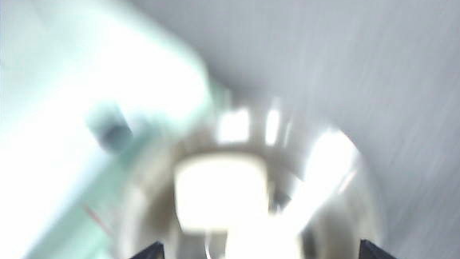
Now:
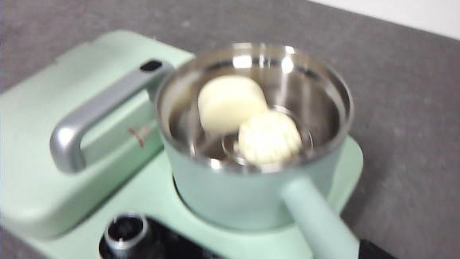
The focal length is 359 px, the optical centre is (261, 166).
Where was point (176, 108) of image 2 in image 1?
[138, 226]
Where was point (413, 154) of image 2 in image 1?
[447, 202]
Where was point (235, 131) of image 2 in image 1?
[222, 232]
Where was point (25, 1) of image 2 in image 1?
out of view
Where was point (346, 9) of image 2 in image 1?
out of view
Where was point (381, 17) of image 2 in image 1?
out of view
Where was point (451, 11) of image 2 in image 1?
out of view
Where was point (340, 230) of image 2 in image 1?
out of view
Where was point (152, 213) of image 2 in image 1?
out of view
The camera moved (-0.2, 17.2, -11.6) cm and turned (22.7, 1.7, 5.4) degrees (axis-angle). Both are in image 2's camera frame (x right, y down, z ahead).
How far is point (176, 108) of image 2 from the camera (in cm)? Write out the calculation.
Same point in image 1: (138, 226)
Lens distortion: small
Corrected for the turn = (138, 226) rotated by (-22.7, -1.7, -5.4) degrees = (118, 409)
Shift in y = 409 - 108 = 301 px
Pixels from centre = 409 - 166 = 243 px
Depth = (focal length * move down - pixels from centre * move ahead) / shift = (359 * 17.2 - 243 * (-11.6)) / 301 = (6174.8 - (-2818.8)) / 301 = 8993.6 / 301 = 29.9 cm
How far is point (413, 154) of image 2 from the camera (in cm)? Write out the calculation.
Same point in image 1: (447, 202)
Lens distortion: small
Corrected for the turn = (447, 202) rotated by (-22.7, -1.7, -5.4) degrees = (465, 338)
Shift in y = 338 - 154 = 184 px
Pixels from centre = 338 - 166 = 172 px
Depth = (focal length * move down - pixels from centre * move ahead) / shift = (359 * 17.2 - 172 * (-11.6)) / 184 = (6174.8 - (-1995.2)) / 184 = 8170 / 184 = 44.4 cm
